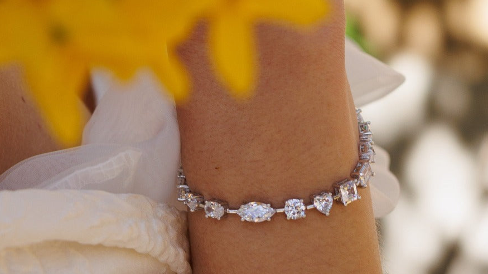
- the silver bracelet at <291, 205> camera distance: 298 millimeters
